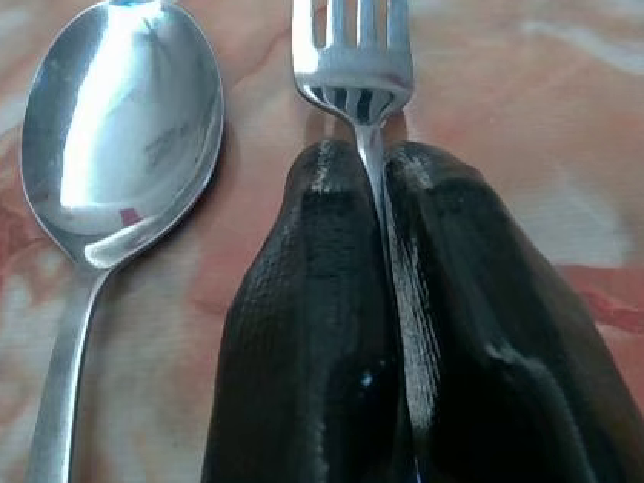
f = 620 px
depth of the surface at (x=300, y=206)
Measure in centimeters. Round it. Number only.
8
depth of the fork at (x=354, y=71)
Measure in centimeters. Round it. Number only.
13
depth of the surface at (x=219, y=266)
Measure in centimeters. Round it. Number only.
11
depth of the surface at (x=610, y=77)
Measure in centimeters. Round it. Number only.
13
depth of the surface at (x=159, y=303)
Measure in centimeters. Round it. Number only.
11
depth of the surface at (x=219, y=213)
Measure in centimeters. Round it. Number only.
11
